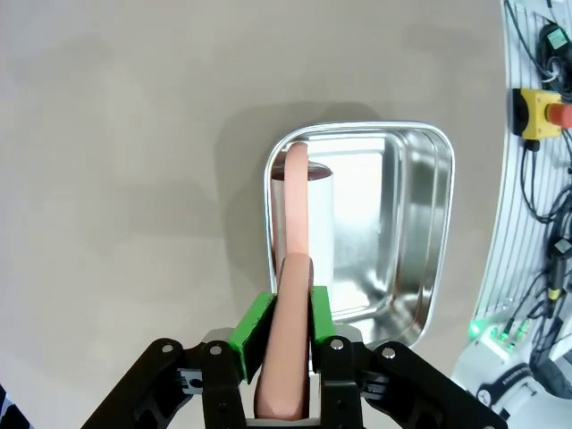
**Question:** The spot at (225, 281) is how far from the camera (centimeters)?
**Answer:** 25.5 cm.

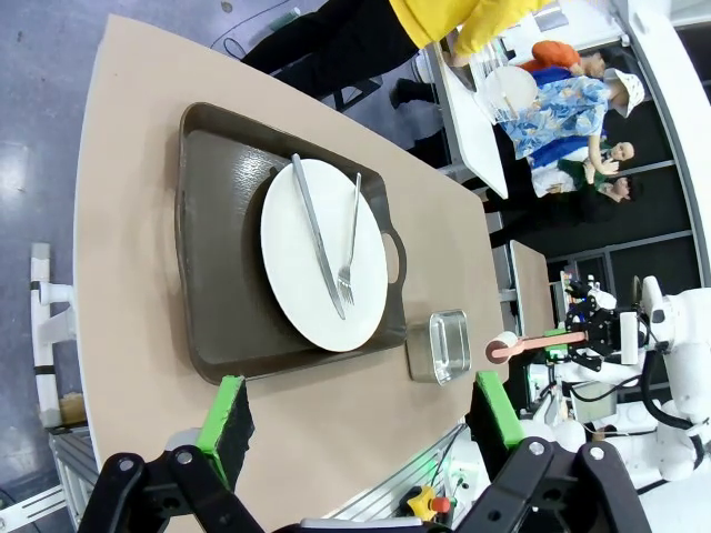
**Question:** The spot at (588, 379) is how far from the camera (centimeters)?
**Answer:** 184.4 cm.

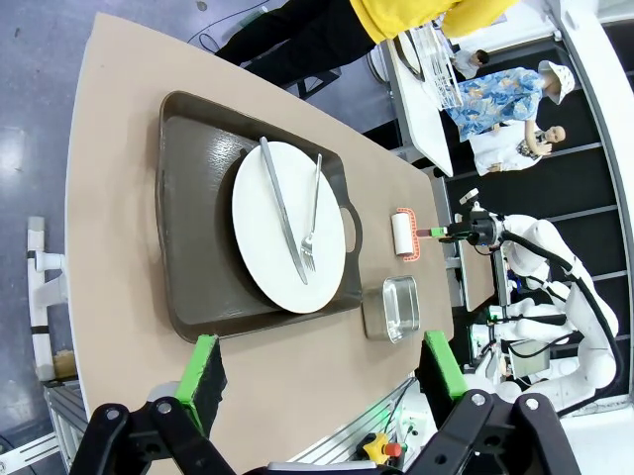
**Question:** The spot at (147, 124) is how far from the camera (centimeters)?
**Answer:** 36.4 cm.

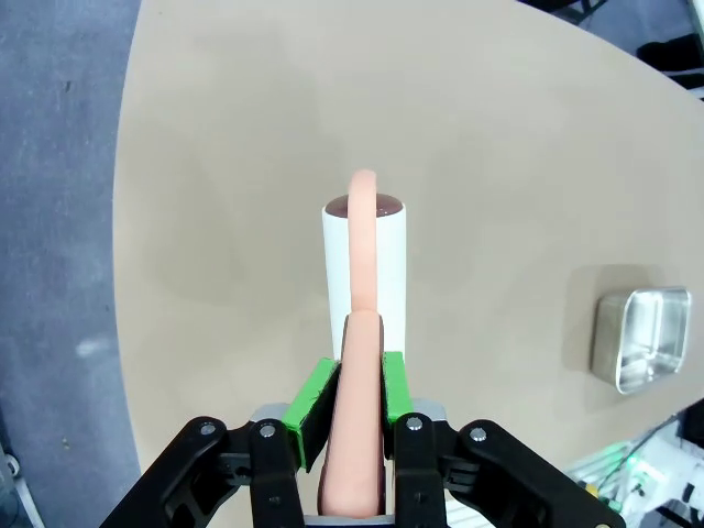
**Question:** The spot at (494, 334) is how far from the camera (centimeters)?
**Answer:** 39.2 cm.

